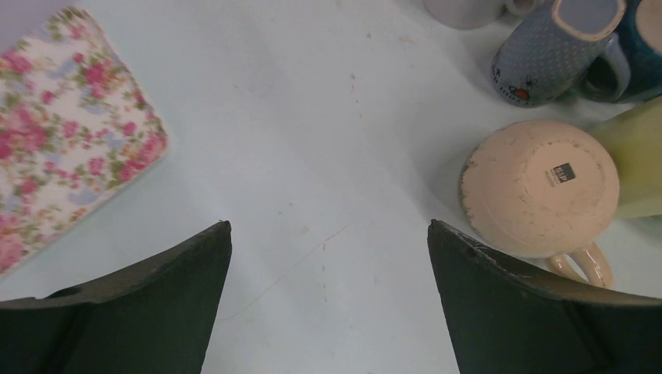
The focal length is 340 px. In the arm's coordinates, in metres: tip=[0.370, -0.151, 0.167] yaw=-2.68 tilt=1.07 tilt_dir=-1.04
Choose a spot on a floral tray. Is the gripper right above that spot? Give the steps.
Floral tray: at (83, 139)
Spot straight below the gripper: (352, 242)
Offset right in the image ~ -0.280 m
Offset up in the image ~ 0.107 m
Image right, in the arm's axes = (cos(yaw), sin(yaw)) = (cos(-2.68), sin(-2.68)) = (-0.895, -0.445)
Image up, in the arm's axes = (-sin(yaw), cos(yaw)) = (0.445, -0.895)
Move = offset right * image right + offset up * image up = -0.280 * (-0.895, -0.445) + 0.107 * (0.445, -0.895) = (0.298, 0.029) m
Target = tip + move = (0.370, -0.151) + (0.298, 0.029) = (0.668, -0.122) m
Distance to move = sqrt(0.298**2 + 0.029**2) = 0.299 m
Lined up (within 0.02 m)? 0.299 >= 0.02, so no
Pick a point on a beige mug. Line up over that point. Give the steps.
Beige mug: at (539, 186)
Spot straight below the gripper: (352, 242)
Offset right in the image ~ 0.124 m
Offset up in the image ~ 0.031 m
Image right, in the arm's axes = (cos(yaw), sin(yaw)) = (cos(-2.68), sin(-2.68)) = (-0.895, -0.445)
Image up, in the arm's axes = (-sin(yaw), cos(yaw)) = (0.445, -0.895)
Move = offset right * image right + offset up * image up = 0.124 * (-0.895, -0.445) + 0.031 * (0.445, -0.895) = (-0.097, -0.083) m
Target = tip + move = (0.370, -0.151) + (-0.097, -0.083) = (0.273, -0.234) m
Distance to move = sqrt((-0.097)**2 + (-0.083)**2) = 0.128 m
Lined up before moving (within 0.02 m)? 0.128 >= 0.02, so no
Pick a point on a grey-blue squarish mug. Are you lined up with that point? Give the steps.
Grey-blue squarish mug: at (564, 35)
Spot straight below the gripper: (352, 242)
Offset right in the image ~ 0.154 m
Offset up in the image ~ 0.138 m
Image right, in the arm's axes = (cos(yaw), sin(yaw)) = (cos(-2.68), sin(-2.68)) = (-0.895, -0.445)
Image up, in the arm's axes = (-sin(yaw), cos(yaw)) = (0.445, -0.895)
Move = offset right * image right + offset up * image up = 0.154 * (-0.895, -0.445) + 0.138 * (0.445, -0.895) = (-0.076, -0.192) m
Target = tip + move = (0.370, -0.151) + (-0.076, -0.192) = (0.294, -0.343) m
Distance to move = sqrt((-0.076)**2 + (-0.192)**2) = 0.206 m
Lined up (within 0.02 m)? 0.206 >= 0.02, so no
